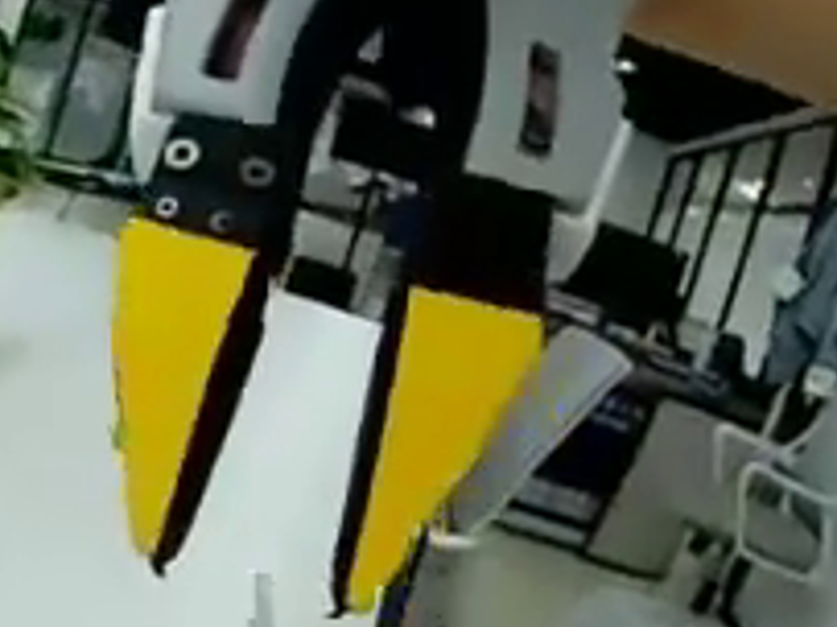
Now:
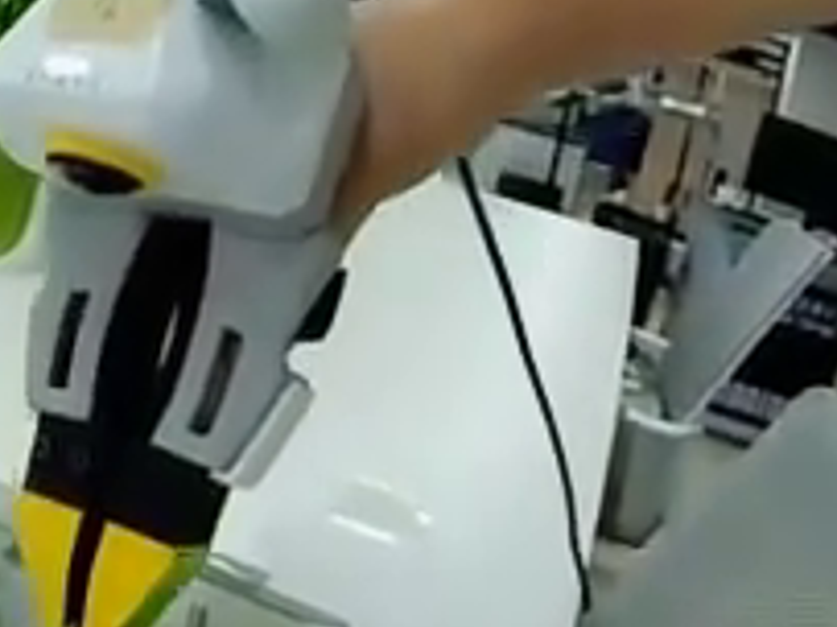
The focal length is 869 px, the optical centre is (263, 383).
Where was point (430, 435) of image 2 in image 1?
[184, 593]
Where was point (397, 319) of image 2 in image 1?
hidden
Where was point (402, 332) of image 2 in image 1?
hidden
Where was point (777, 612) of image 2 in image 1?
out of view
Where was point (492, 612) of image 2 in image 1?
out of view
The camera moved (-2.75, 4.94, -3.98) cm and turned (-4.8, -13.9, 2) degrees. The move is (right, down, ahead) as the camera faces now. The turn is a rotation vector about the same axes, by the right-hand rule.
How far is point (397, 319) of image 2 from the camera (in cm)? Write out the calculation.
Same point in image 1: hidden, so can't triangulate
Estimated depth ≈ 78.7 cm
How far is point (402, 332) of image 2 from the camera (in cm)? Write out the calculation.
Same point in image 1: hidden, so can't triangulate
Estimated depth ≈ 75.8 cm
